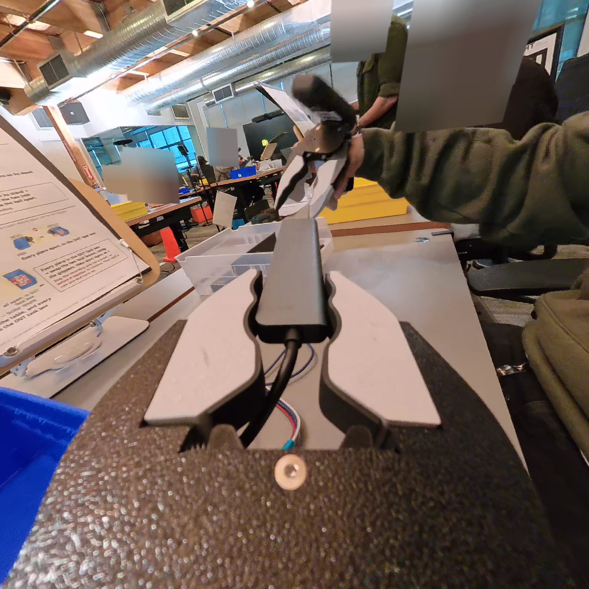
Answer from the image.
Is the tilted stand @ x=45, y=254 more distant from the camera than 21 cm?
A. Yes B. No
A

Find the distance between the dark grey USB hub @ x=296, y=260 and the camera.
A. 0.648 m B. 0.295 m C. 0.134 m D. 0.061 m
C

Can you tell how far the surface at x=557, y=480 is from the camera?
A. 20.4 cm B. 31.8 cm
A

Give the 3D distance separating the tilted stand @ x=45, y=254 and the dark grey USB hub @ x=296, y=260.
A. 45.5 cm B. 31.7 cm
A

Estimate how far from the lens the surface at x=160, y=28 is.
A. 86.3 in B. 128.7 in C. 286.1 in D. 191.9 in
B

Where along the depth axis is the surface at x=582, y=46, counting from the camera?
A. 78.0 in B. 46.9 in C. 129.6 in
C

